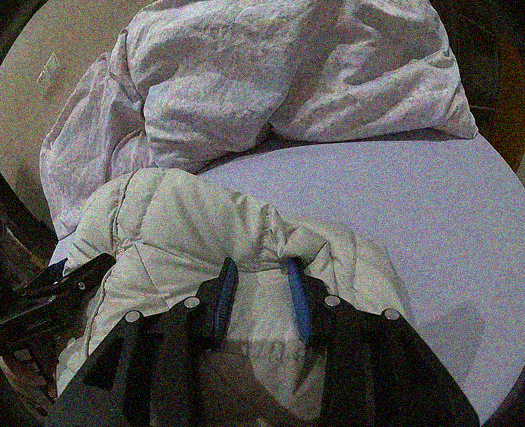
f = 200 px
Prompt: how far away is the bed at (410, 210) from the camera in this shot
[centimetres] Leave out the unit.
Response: 15.9

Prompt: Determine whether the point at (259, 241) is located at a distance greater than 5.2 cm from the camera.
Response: yep

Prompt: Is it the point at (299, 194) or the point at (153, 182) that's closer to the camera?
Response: point at (153, 182)

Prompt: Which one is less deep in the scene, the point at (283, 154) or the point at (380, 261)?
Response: point at (380, 261)

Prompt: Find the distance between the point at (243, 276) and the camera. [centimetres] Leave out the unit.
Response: 11.4

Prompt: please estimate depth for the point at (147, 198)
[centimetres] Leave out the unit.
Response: 12.3

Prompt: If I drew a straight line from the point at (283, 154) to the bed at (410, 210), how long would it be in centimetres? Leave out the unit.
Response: 18.2

